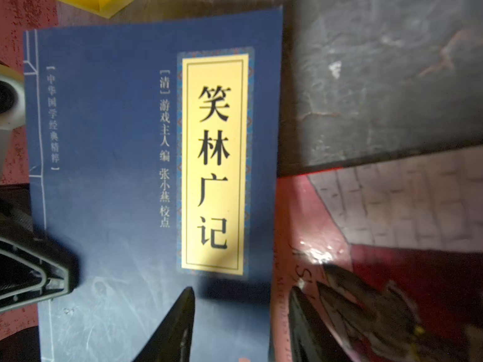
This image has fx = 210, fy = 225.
[INFO] gripper line to the yellow label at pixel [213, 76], vertical (wrist cam) (inches): 3.3 up
[INFO] lateral correction for the yellow label (inches): 0.4 left
[INFO] Image vertical correction to aim the jaws at the navy book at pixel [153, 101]: up
